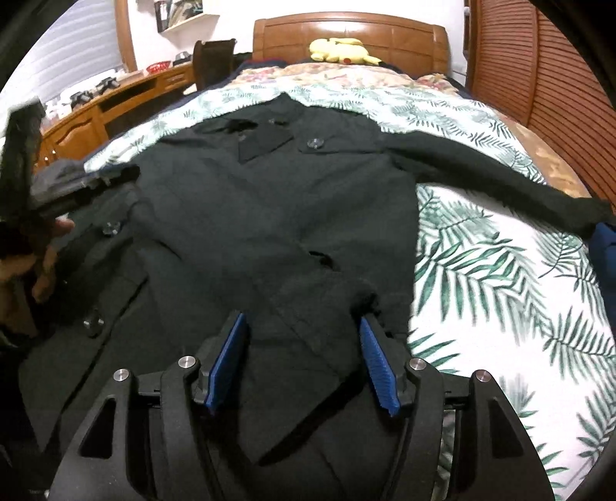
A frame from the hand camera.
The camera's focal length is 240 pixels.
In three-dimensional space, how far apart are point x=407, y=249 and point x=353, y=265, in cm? 4.6 centimetres
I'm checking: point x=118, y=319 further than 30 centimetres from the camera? no
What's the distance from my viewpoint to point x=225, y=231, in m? 0.176 metres
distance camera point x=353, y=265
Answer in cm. 14.8 centimetres
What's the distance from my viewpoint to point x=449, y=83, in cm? 93.3 centimetres
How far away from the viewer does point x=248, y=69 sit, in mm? 1245 millimetres
